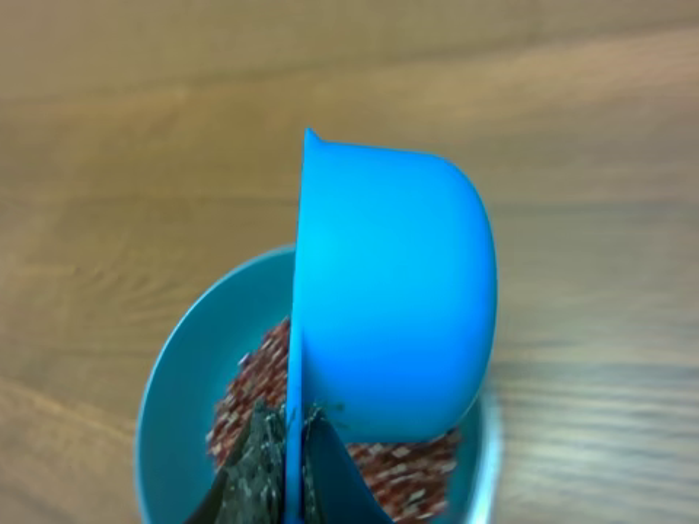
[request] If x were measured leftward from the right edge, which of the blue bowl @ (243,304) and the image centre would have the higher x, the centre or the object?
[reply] The object
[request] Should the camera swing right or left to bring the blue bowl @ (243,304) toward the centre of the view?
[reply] Left
